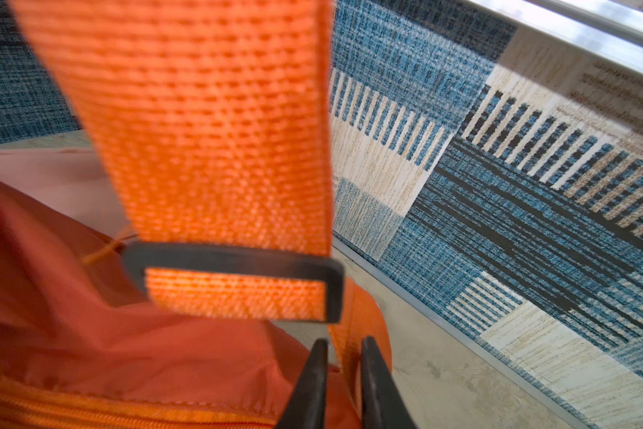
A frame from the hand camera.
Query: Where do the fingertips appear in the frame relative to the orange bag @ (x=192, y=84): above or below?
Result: Below.
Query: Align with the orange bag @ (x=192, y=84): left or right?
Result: Left.
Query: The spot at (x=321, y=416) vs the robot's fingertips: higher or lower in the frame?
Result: Lower.
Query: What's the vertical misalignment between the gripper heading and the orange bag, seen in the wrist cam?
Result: Up by 0.088 meters.
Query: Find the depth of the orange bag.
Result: 0.044 meters.
